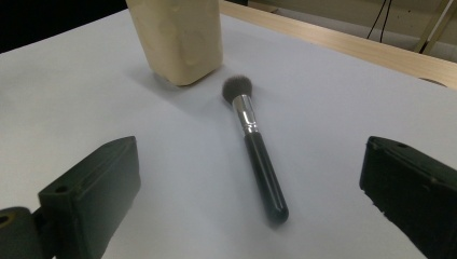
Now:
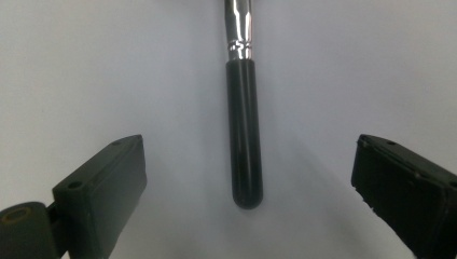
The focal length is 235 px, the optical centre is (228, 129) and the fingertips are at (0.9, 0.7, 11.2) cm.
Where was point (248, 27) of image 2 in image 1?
[252, 117]
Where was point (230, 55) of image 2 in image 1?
[245, 132]
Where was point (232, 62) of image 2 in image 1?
[246, 135]
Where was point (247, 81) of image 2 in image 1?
[258, 143]
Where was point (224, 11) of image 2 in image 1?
[236, 112]
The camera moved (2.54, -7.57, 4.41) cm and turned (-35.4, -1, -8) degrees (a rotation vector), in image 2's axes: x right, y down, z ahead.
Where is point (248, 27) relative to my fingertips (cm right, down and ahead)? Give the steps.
Same point in image 1: (252, 117)
Lens distortion: small
Corrected for the turn = (252, 117) rotated by (35.4, 1, 8) degrees = (277, -51)
Parallax in y = -51 − 27 = -78 px
Pixels from centre = -51 − 129 = -180 px
Depth = (focal length × move down − pixels from centre × move ahead) / parallax = (235 × (-7.57) − (-180) × 4.41) / (-78) = (-1778.95 − (-793.8)) / (-78) = -985.15 / (-78) = 12.6 cm
Right of the camera = (x − centre x) × depth / focal length = (248 − 228) × 12.6 / 235 = 1.1 cm
Down from the camera = (y − centre y) × depth / focal length = (27 − 129) × 12.6 / 235 = -5.5 cm
Offset = (right, down, depth) − fingertips = (1.1, -5.5, 12.6) − (0.9, 0.7, 11.2) = (0.2, -6.2, 1.4) cm
If I closed now, would that point be between the fingertips? no
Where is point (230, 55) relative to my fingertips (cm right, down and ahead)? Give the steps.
Same point in image 1: (245, 132)
Lens distortion: small
Corrected for the turn = (245, 132) rotated by (35.4, 1, 8) degrees = (265, -29)
Parallax in y = -29 − 55 = -84 px
Pixels from centre = -29 − 129 = -158 px
Depth = (focal length × move down − pixels from centre × move ahead) / parallax = (235 × (-7.57) − (-158) × 4.41) / (-84) = (-1778.95 − (-696.78)) / (-84) = -1082.17 / (-84) = 12.9 cm
Right of the camera = (x − centre x) × depth / focal length = (230 − 228) × 12.9 / 235 = 0.1 cm
Down from the camera = (y − centre y) × depth / focal length = (55 − 129) × 12.9 / 235 = -4.1 cm
Offset = (right, down, depth) − fingertips = (0.1, -4.1, 12.9) − (0.9, 0.7, 11.2) = (-0.8, -4.8, 1.7) cm
If I closed now, would that point be between the fingertips? no
